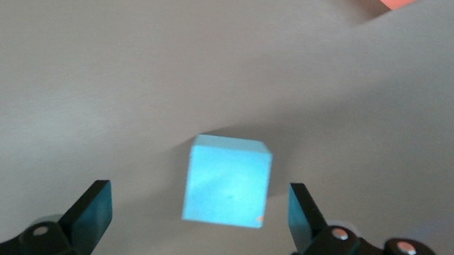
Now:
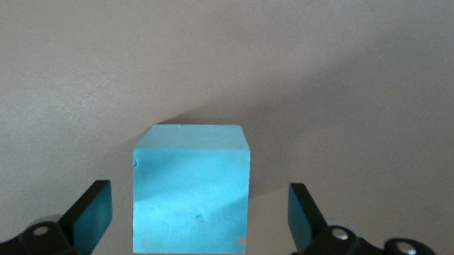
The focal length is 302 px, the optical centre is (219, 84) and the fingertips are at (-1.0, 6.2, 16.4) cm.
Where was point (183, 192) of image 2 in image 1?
[221, 179]
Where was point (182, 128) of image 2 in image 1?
[220, 138]
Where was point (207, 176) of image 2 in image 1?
[239, 169]
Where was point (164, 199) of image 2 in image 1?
[207, 183]
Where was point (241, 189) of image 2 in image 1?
[262, 180]
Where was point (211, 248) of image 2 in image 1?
[237, 221]
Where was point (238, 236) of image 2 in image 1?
[257, 214]
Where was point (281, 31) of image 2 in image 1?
[295, 76]
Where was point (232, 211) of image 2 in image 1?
[254, 195]
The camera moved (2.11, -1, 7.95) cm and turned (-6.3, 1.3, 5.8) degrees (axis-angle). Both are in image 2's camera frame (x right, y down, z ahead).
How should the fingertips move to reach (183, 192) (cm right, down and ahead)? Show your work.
Match in image 1: (221, 179)
Lens distortion: small
Without the rotation = (221, 179) rotated by (6.3, -1.3, -5.8) degrees = (222, 143)
Shift in y = 143 − 192 = -49 px
Pixels from centre = 143 − 84 = 59 px
Depth = (focal length × move down − pixels from centre × move ahead) ÷ shift = (302 × (-1) − 59 × 7.95) ÷ (-49) = (-302 − 469.05) ÷ (-49) = -771.05 ÷ (-49) = 15.7 cm
Right of the camera = (x − centre x) × depth ÷ focal length = (183 − 219) × 15.7 ÷ 302 = -1.9 cm
Down from the camera = (y − centre y) × depth ÷ focal length = (192 − 84) × 15.7 ÷ 302 = 5.6 cm
Offset = (right, down, depth) − fingertips = (-1.9, 5.6, 15.7) − (-1.0, 6.2, 16.4) = (-0.9, -0.6, -0.7) cm
Between the fingers? yes
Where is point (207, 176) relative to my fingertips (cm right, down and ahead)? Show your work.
Match in image 1: (239, 169)
Lens distortion: small
Without the rotation = (239, 169) rotated by (6.3, -1.3, -5.8) degrees = (238, 132)
Shift in y = 132 − 176 = -44 px
Pixels from centre = 132 − 84 = 48 px
Depth = (focal length × move down − pixels from centre × move ahead) ÷ shift = (302 × (-1) − 48 × 7.95) ÷ (-44) = (-302 − 381.6) ÷ (-44) = -683.6 ÷ (-44) = 15.5 cm
Right of the camera = (x − centre x) × depth ÷ focal length = (207 − 219) × 15.5 ÷ 302 = -0.6 cm
Down from the camera = (y − centre y) × depth ÷ focal length = (176 − 84) × 15.5 ÷ 302 = 4.7 cm
Offset = (right, down, depth) − fingertips = (-0.6, 4.7, 15.5) − (-1.0, 6.2, 16.4) = (0.4, -1.5, -0.9) cm
Between the fingers? maybe
